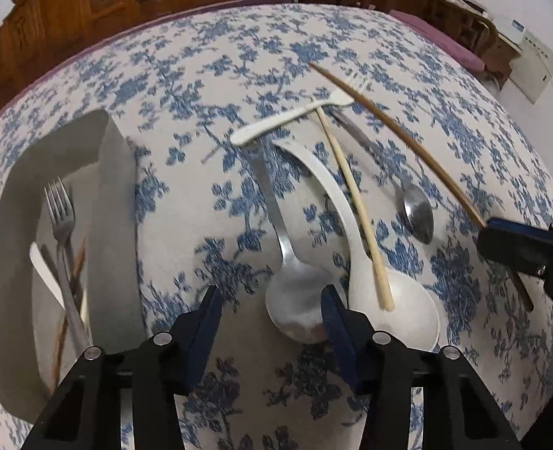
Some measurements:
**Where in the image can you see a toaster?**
No toaster visible

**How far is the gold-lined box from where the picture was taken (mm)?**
Not in the image

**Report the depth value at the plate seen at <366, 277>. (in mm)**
Plate not found

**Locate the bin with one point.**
<115, 217>

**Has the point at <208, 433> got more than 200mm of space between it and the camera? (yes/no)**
No

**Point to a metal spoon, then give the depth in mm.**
<292, 297>, 124mm

